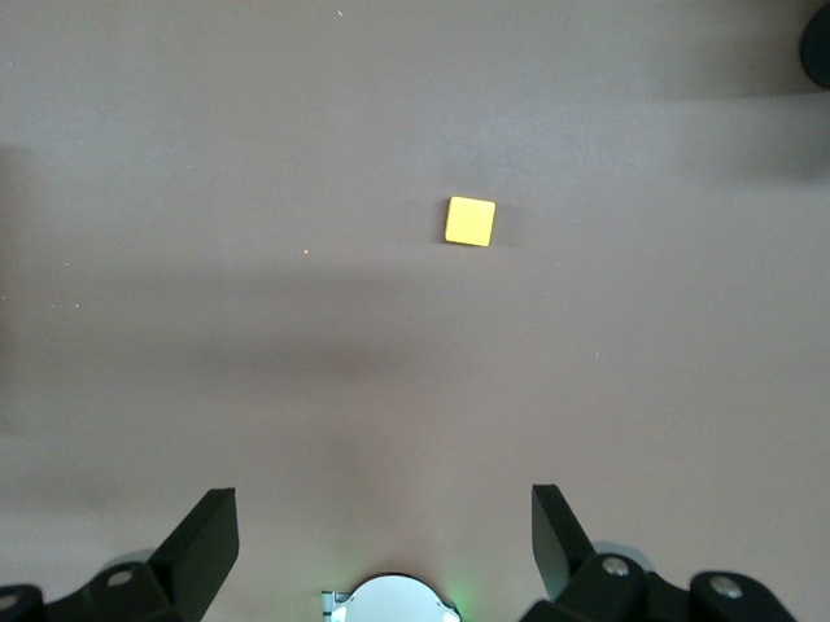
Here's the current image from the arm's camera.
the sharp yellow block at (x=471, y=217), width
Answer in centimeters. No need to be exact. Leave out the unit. 5
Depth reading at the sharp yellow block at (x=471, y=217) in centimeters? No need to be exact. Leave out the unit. 56
